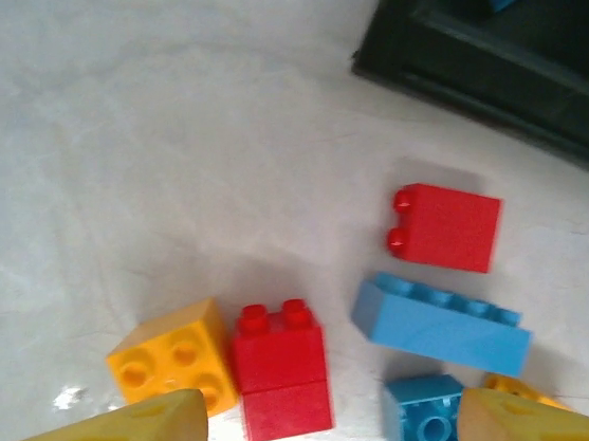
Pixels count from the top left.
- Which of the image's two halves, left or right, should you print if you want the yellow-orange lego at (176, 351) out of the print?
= right
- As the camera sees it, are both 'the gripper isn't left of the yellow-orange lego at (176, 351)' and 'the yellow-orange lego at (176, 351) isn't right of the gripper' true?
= yes
